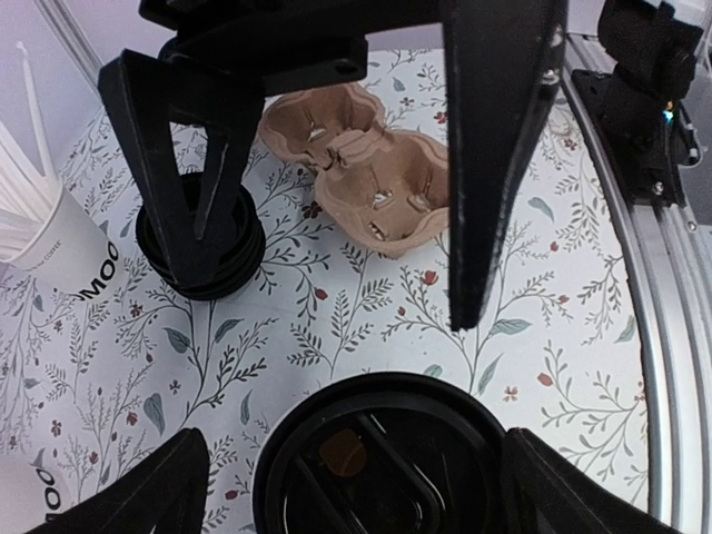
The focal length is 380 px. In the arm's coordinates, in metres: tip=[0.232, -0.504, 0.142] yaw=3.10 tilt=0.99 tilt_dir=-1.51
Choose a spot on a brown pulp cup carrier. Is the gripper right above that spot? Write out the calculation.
Brown pulp cup carrier: pixel (382, 177)
Spot straight below the gripper: (390, 459)
Offset right in the image ~ 0.004 m
Offset up in the image ~ 0.209 m
Image right, in the arm's axes = (cos(yaw), sin(yaw)) = (cos(3.10), sin(3.10)) = (-0.999, 0.042)
Image up, in the arm's axes = (-sin(yaw), cos(yaw)) = (-0.042, -0.999)
Move = offset right * image right + offset up * image up = 0.004 * (-0.999, 0.042) + 0.209 * (-0.042, -0.999) = (-0.013, -0.209) m
New position = tip + move = (0.232, -0.504) + (-0.013, -0.209) = (0.219, -0.713) m
Length of the move = sqrt((-0.013)**2 + (-0.209)**2) = 0.209 m
Lined up (within 0.02 m)? 0.209 >= 0.02, so no
